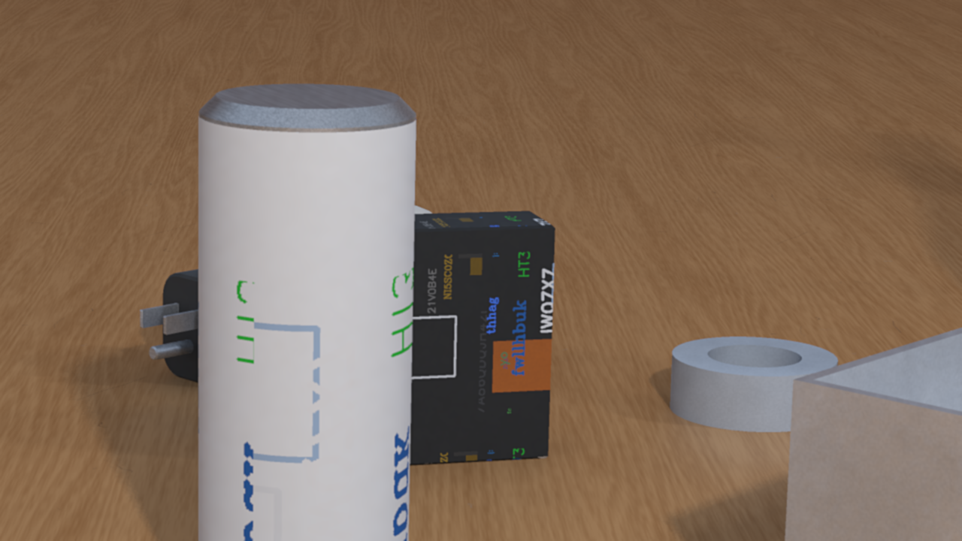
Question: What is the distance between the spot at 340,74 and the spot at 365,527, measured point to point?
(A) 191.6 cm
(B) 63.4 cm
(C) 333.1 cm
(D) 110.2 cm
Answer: D

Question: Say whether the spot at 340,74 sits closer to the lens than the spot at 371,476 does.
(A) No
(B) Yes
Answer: A

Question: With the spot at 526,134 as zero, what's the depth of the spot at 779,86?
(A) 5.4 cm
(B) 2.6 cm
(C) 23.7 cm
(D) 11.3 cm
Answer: C

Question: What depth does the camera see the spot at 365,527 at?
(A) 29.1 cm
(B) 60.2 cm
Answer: B

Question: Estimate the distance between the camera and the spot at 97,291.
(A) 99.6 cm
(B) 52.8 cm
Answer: A

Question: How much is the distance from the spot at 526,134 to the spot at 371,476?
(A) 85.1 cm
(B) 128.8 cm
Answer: A

